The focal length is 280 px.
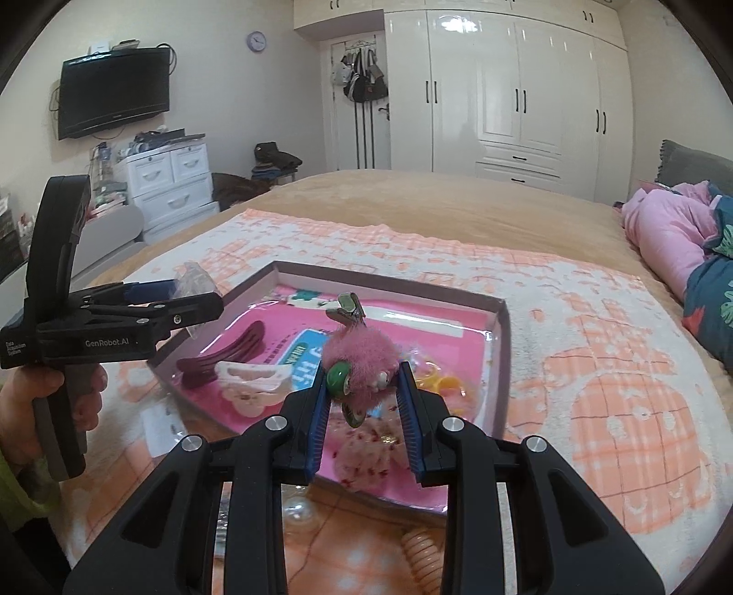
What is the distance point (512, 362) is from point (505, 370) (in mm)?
54

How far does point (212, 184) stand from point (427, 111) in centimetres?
188.7

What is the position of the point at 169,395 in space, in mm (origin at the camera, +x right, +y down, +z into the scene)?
(-182, 89, 207)

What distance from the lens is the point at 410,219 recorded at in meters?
0.649

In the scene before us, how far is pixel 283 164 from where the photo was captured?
212.3cm

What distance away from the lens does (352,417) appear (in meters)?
0.111

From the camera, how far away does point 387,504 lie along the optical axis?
0.400 ft

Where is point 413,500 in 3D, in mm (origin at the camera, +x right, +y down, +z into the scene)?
(28, 112, 127)

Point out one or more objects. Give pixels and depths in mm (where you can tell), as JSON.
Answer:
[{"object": "peach spiral hair tie", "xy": [419, 554]}, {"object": "pearly bead", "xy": [300, 515], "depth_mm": 142}, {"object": "fluffy pink hair clip", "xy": [360, 357], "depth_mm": 103}]

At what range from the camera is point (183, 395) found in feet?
0.589

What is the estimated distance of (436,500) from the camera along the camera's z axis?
12.8cm

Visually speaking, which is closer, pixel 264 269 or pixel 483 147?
pixel 264 269

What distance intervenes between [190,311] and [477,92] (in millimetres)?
2673

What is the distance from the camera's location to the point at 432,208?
745mm

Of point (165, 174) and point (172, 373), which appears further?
point (165, 174)

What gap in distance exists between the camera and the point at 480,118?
6.284ft

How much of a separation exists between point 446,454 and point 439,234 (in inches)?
21.28
